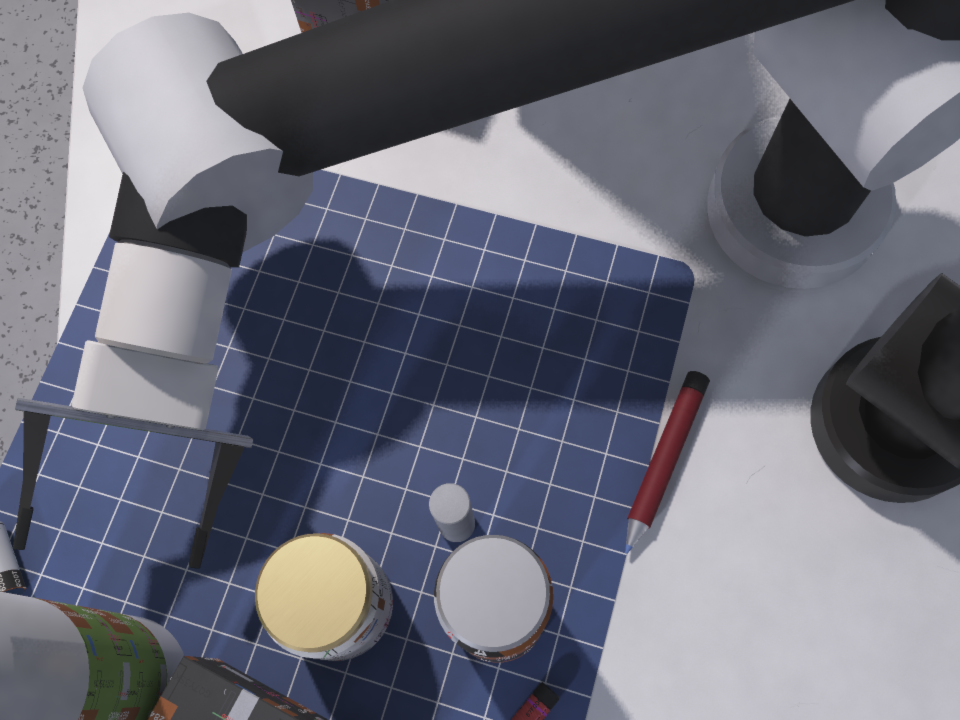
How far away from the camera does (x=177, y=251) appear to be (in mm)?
547

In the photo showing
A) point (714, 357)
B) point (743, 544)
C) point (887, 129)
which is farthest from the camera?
point (714, 357)

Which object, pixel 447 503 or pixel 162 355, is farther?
pixel 447 503

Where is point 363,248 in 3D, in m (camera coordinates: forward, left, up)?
(0.728, 0.089, 0.085)

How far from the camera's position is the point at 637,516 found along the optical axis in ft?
2.100

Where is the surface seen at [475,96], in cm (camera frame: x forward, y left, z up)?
(51.7, 0.2, 14.2)

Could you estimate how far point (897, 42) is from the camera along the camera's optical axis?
1.653ft

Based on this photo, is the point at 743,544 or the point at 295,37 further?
the point at 743,544

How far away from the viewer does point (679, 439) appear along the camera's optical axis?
0.656 meters

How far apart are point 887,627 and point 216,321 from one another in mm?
472

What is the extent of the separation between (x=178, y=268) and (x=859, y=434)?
44.4cm

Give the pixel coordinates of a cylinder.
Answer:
[452,512]

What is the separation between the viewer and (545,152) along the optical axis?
0.751 meters

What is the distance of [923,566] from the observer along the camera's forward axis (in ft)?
2.099

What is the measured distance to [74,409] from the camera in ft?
1.808

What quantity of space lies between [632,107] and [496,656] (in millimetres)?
453

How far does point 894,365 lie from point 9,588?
572 mm

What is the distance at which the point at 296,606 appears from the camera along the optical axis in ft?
1.809
